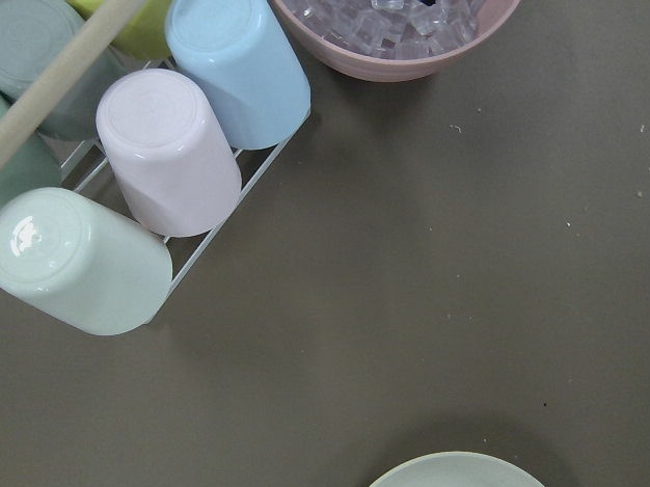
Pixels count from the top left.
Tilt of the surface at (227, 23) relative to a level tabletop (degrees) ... 9
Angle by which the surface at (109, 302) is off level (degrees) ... 74
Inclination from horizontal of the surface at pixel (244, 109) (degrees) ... 75
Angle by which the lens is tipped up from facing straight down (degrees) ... 8
